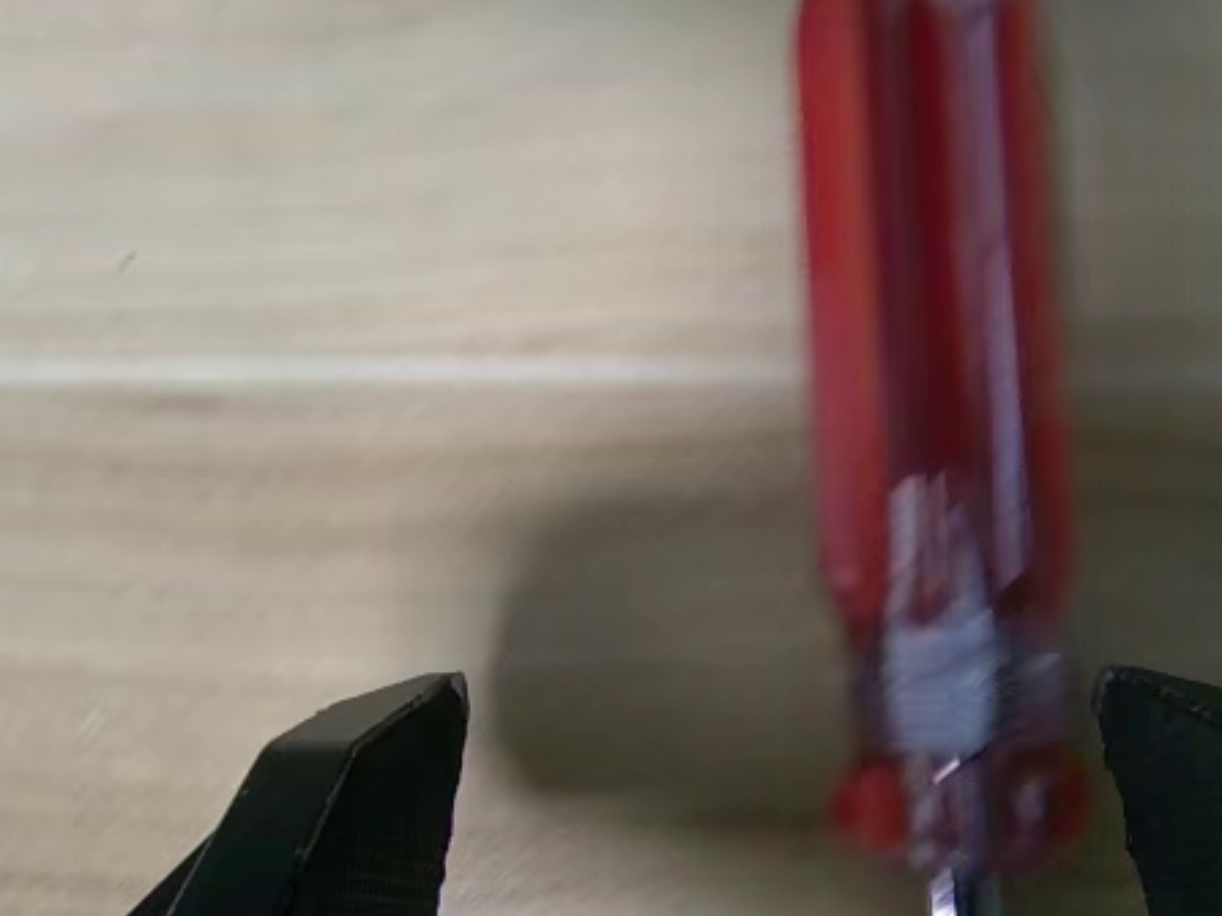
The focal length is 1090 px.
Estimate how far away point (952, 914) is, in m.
0.099
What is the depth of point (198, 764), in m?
0.113
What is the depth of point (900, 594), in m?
0.095
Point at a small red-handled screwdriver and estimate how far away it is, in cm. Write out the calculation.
Pixel: (925, 173)
Edges: (840, 613), (1064, 599)
Span in pixels = √((1064 - 840)² + (613 - 599)²) = 224 px
Physical span ≈ 2.0 cm
Distance from the camera = focal length × physical span / span in pixels = 1090 × 2.0 / 224 = 9.7 cm
